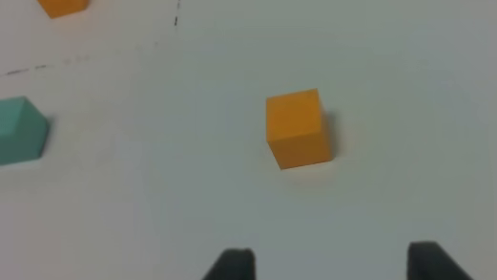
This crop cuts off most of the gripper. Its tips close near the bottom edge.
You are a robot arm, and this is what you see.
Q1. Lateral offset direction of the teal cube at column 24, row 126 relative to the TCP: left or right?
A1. left

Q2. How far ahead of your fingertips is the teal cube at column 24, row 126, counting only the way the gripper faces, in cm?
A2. 35.8

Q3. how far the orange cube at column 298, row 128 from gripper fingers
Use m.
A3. 0.291

